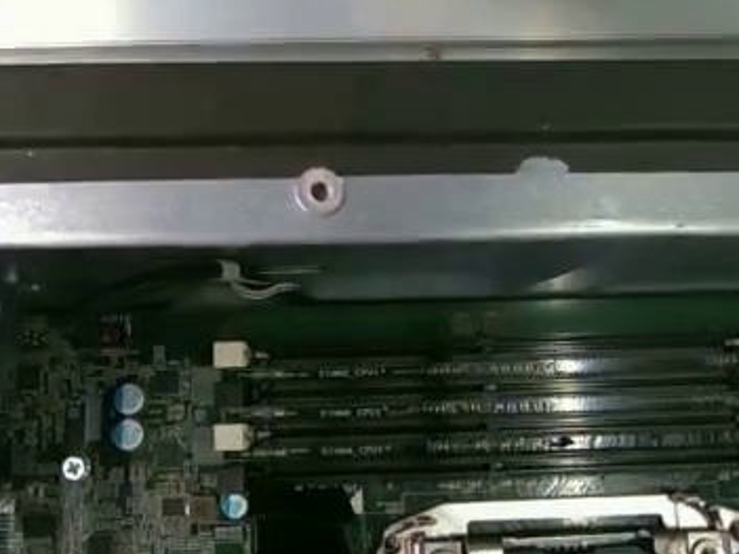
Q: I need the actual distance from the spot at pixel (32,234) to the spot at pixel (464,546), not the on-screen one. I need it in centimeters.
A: 17.6 cm
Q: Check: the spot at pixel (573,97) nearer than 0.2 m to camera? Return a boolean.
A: true
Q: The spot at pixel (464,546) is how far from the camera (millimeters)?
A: 228 mm
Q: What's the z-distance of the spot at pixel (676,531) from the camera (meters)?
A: 0.238 m
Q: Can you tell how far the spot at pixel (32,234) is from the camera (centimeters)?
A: 7.9 cm
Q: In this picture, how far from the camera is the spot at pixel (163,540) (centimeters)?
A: 22.0 cm
